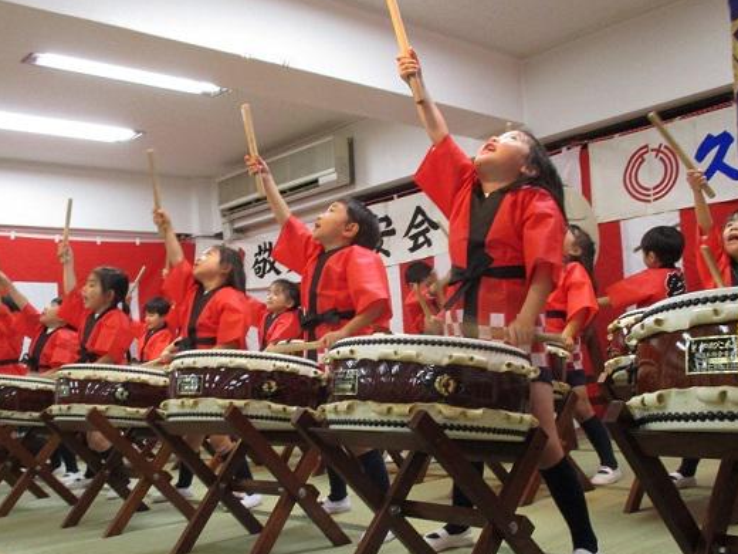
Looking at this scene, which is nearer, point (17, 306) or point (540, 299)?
point (540, 299)

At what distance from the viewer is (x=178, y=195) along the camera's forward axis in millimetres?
7852

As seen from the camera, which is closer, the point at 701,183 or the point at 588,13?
the point at 701,183

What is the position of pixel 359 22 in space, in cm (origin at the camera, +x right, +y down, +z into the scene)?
(-5, -138, 463)

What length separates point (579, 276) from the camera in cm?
342

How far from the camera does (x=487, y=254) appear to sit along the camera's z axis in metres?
2.02

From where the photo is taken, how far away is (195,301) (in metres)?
3.53

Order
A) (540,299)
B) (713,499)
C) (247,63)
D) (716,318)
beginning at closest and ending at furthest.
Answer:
(716,318)
(713,499)
(540,299)
(247,63)

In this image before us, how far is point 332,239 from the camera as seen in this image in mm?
3024

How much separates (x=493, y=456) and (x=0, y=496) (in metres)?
3.10

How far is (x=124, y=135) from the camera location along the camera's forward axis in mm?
6496

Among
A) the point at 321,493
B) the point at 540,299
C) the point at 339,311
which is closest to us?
the point at 540,299

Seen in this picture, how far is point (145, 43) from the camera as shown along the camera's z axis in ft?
12.9

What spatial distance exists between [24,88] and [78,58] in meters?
0.90

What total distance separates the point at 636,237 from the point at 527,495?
2207 mm

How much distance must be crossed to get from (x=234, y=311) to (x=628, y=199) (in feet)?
8.19

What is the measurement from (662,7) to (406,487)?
3694 millimetres

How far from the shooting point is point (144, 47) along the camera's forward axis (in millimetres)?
3992

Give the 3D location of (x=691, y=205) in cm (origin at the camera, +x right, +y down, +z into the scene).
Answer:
(168, -37, 448)

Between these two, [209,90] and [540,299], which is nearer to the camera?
[540,299]

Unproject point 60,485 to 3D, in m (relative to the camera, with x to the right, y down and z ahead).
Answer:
(-1.27, 0.85, 3.49)

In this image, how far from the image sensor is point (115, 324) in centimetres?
412

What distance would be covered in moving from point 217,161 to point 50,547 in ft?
16.6
